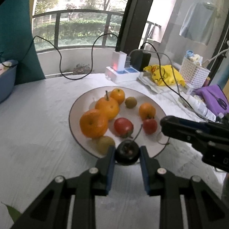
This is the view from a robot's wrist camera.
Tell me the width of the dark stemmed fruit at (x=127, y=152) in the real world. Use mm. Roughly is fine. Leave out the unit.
27
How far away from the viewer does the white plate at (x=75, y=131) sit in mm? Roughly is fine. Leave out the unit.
153
